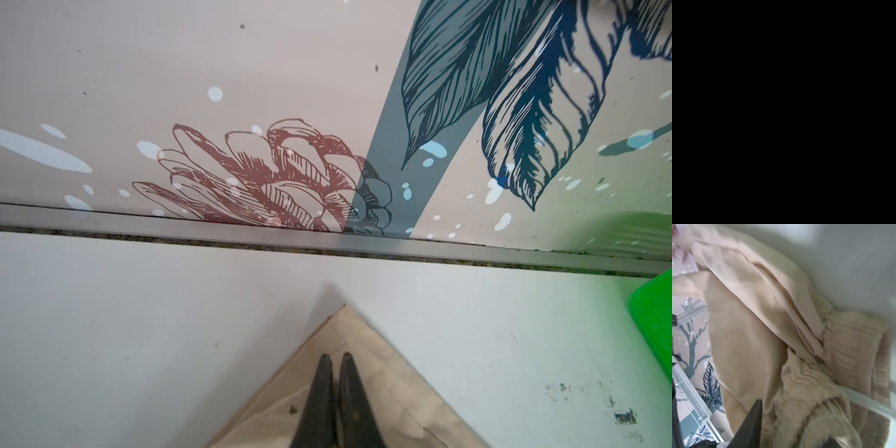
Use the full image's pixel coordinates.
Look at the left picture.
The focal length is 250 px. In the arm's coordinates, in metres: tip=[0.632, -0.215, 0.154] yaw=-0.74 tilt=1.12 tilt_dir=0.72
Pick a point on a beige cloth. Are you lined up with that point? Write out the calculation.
Beige cloth: at (365, 351)
Spot straight below the gripper: (296, 396)
Gap right in the image ≈ 0.059 m
Gap up in the image ≈ 0.032 m
Image right, in the arm's axes = (cos(yaw), sin(yaw)) = (cos(-0.74), sin(-0.74)) = (0.738, -0.674)
Image up, in the arm's axes = (-sin(yaw), cos(yaw)) = (0.674, 0.738)
Move = gap right × image right + gap up × image up = 0.059 × (0.738, -0.674) + 0.032 × (0.674, 0.738) = (0.065, -0.016) m
Goal = tip + move = (0.632, -0.215) + (0.065, -0.016) = (0.697, -0.231) m
Distance to move = √(0.065² + (-0.016)²) = 0.067 m
Lined up (within 0.02 m)? 0.067 ≥ 0.02, so no
